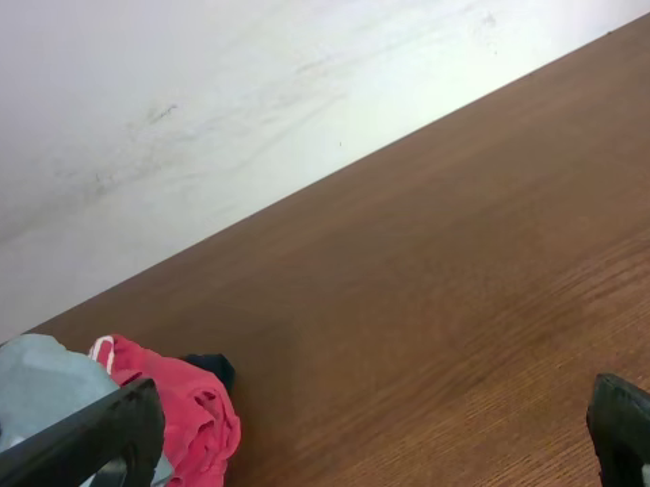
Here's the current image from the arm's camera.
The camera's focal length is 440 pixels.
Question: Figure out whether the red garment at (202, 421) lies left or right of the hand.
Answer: Left

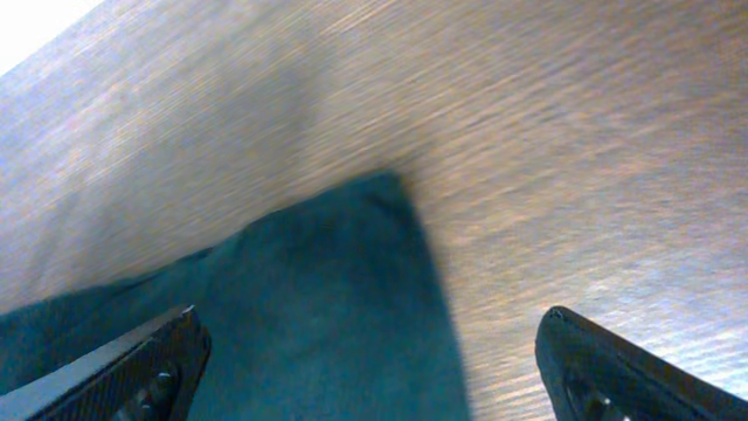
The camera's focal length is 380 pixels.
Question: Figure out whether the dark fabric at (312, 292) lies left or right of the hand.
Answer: Left

